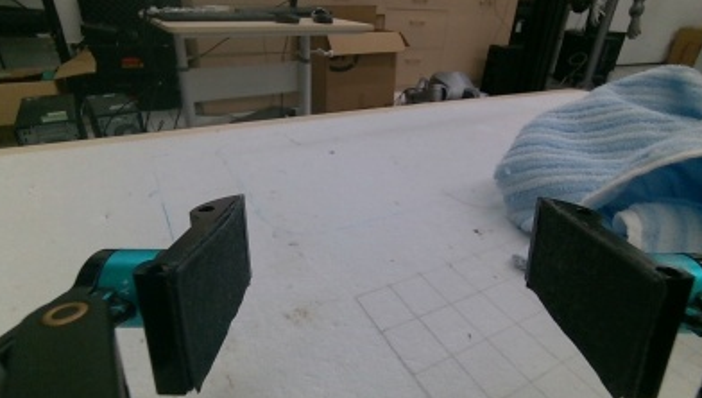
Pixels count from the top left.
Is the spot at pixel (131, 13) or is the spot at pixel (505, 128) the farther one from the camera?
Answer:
the spot at pixel (131, 13)
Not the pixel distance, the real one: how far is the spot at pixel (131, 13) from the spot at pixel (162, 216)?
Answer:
approx. 2.269 meters
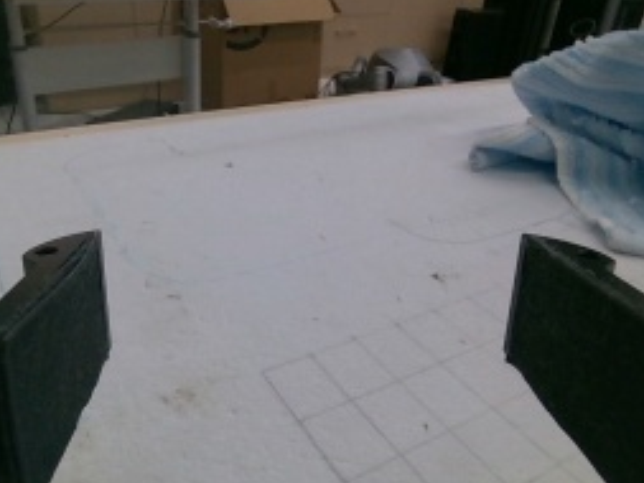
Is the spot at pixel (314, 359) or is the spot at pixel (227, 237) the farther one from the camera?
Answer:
the spot at pixel (227, 237)
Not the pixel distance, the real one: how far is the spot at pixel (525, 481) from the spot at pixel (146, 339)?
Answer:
approx. 0.129 meters
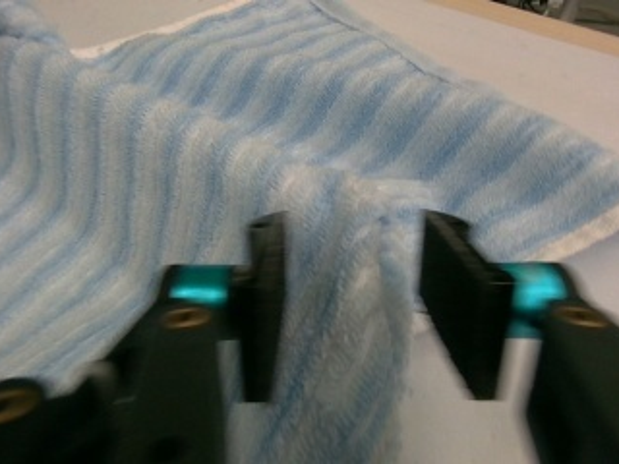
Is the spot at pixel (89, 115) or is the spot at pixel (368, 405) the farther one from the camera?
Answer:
the spot at pixel (89, 115)
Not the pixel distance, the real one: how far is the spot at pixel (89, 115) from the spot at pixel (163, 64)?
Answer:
approx. 0.064 meters
